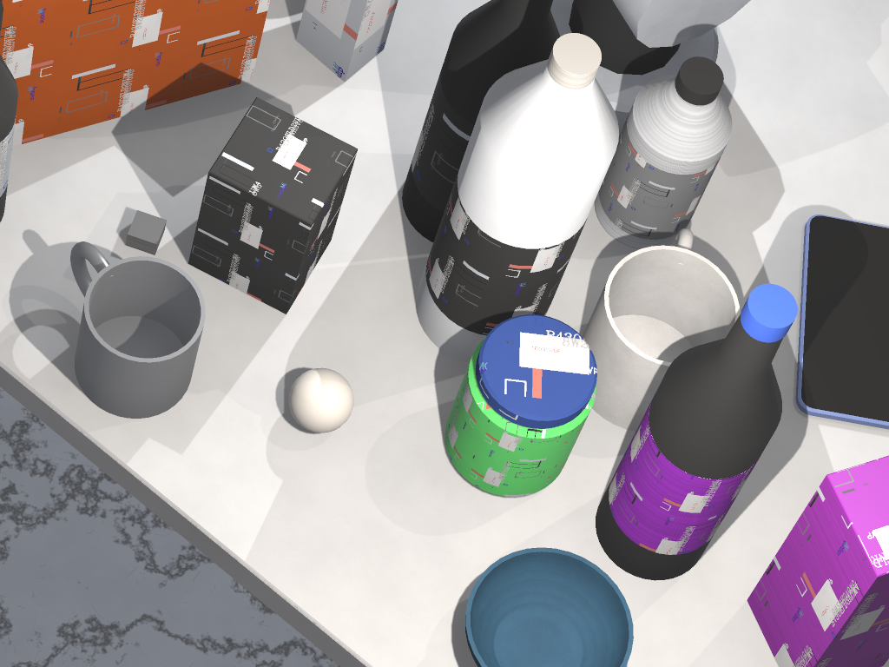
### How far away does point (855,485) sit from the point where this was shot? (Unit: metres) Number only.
1.94

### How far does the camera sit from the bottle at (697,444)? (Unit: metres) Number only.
1.93

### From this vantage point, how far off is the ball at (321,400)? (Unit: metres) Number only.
2.07

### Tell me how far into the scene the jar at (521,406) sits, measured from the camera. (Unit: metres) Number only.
2.01

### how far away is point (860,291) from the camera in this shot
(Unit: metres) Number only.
2.22

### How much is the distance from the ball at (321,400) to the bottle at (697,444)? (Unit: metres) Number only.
0.27

